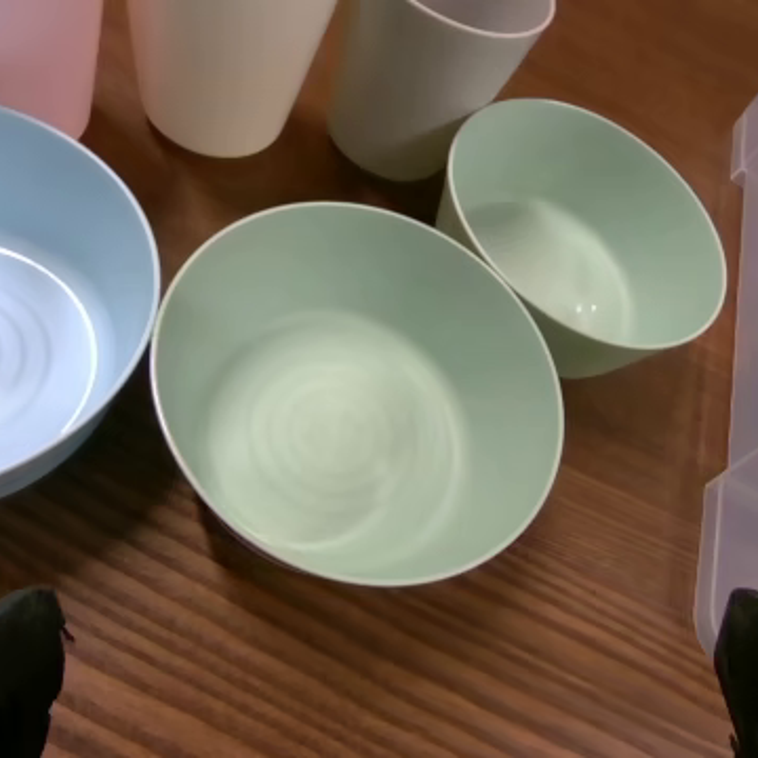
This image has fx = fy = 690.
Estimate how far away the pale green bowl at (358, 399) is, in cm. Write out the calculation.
Actual size: about 11.8 cm
Edges: (356, 205), (356, 582)
Apparent size = 582 - 205 = 377 px
Depth = focal length * actual size / apparent size = 690 * 11.8 / 377 = 21.6 cm
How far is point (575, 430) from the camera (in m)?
0.265
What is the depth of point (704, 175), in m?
0.382
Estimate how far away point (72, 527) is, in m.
0.192
